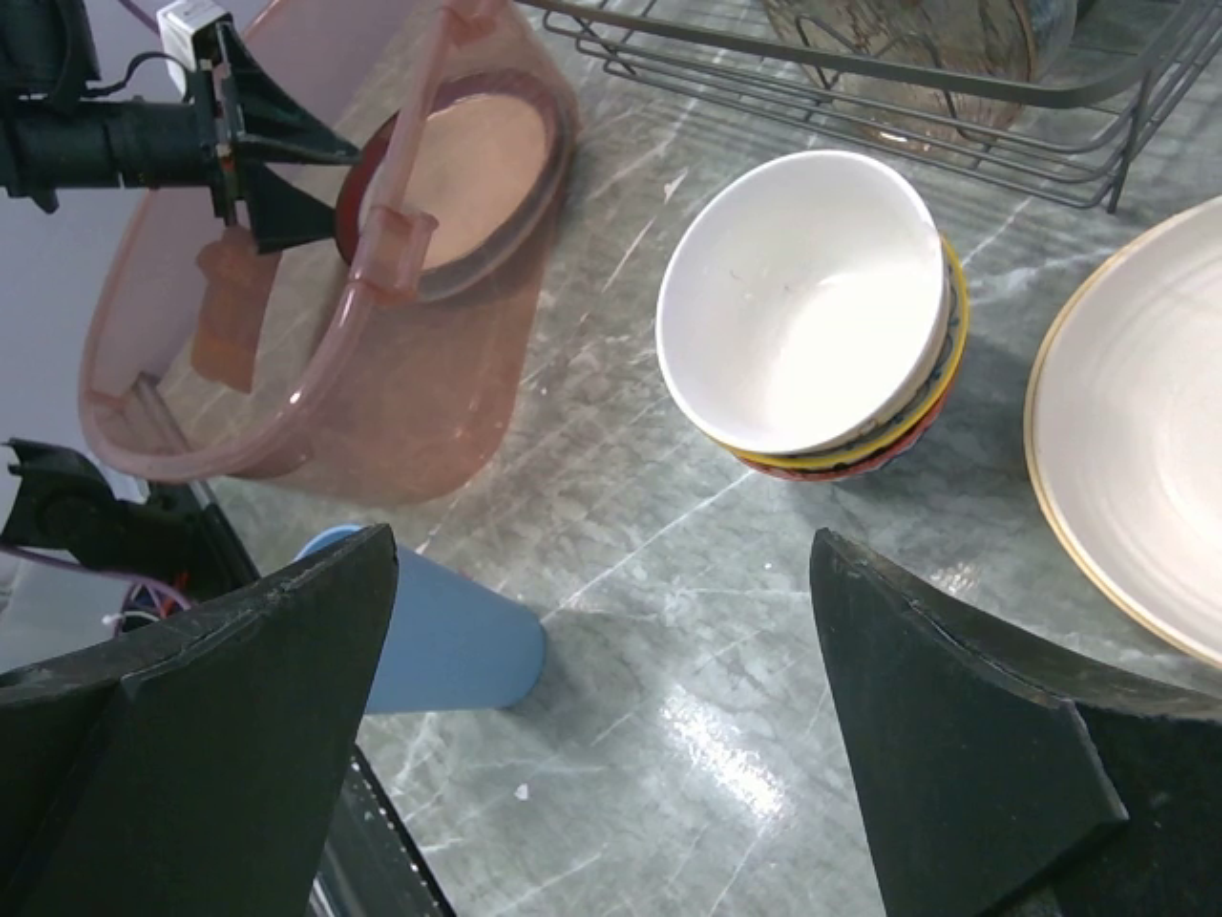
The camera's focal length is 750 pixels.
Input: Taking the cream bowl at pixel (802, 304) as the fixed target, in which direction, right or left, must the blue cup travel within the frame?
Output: Right.
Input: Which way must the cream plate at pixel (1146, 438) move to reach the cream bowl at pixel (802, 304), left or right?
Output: Left.
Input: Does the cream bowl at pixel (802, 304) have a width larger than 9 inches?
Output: No.
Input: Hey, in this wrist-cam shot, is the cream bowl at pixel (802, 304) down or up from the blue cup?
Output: Up.
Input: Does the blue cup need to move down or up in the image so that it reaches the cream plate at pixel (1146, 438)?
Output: Up.
